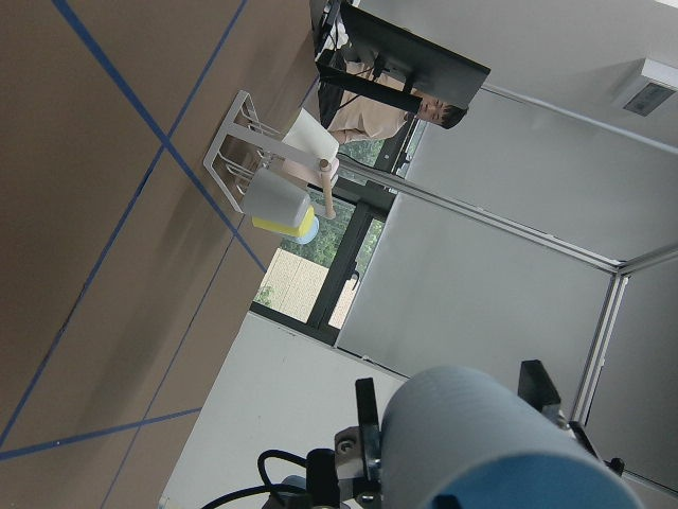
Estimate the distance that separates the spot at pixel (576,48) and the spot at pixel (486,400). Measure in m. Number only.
2.623
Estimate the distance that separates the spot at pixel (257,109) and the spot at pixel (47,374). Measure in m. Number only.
0.518
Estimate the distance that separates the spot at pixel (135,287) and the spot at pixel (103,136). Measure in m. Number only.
0.250
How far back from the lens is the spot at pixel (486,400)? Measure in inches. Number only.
8.7
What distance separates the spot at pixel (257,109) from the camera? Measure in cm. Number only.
84.3
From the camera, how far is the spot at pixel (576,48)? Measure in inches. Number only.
93.0
